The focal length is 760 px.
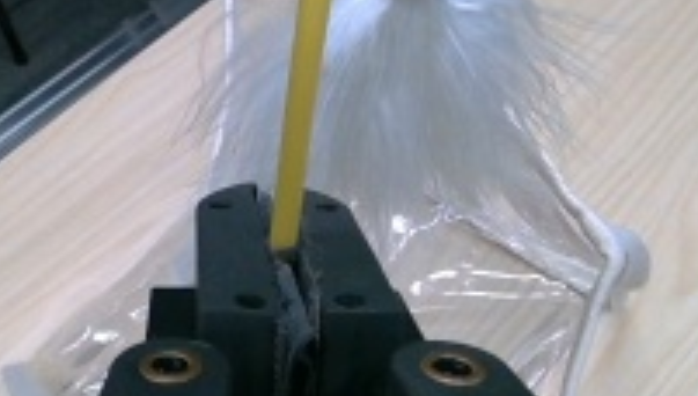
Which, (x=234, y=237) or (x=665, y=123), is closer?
(x=234, y=237)

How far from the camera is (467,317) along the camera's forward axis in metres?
0.418

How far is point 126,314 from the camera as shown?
1.343 ft

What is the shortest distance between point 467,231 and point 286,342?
0.363 meters

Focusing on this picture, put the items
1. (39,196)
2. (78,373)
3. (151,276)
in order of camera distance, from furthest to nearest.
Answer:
1. (39,196)
2. (151,276)
3. (78,373)

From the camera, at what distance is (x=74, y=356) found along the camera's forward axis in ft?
1.292

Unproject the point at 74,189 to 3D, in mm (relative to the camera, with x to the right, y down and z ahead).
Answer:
(-175, -6, 461)

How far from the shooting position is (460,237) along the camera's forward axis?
0.443 m

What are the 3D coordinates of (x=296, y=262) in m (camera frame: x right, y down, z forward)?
(-0.007, 0.009, 0.103)

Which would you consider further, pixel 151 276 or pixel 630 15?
pixel 630 15

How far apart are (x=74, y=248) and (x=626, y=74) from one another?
1.186 ft

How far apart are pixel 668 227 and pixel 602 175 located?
0.045 meters

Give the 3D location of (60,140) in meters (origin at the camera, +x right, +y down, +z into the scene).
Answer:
(-0.194, -0.039, 0.484)

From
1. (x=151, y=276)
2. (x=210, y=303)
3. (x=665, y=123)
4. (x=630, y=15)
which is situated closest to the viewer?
(x=210, y=303)

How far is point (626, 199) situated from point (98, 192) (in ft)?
1.020

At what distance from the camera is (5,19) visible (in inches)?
50.72

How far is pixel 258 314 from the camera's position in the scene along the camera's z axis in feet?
0.269

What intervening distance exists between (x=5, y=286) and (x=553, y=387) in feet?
1.008

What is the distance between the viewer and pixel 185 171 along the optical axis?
0.471 m

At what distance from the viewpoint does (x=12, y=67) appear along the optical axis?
137.7cm

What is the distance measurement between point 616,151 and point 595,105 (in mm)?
35

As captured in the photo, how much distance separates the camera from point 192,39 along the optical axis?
1.761 ft

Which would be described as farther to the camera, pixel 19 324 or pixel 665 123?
pixel 665 123
